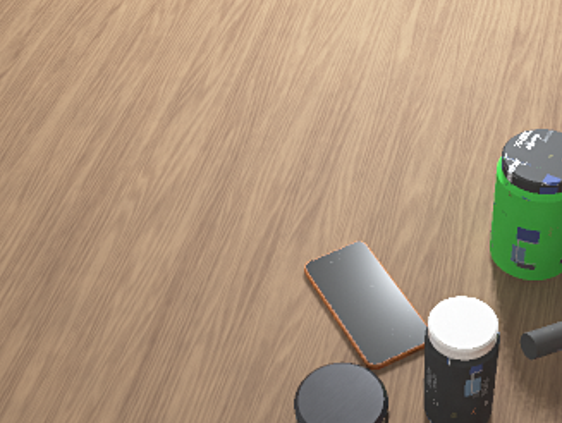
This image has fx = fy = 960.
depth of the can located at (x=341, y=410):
85 cm
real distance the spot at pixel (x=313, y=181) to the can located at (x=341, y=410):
33 cm
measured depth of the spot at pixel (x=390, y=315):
95 cm
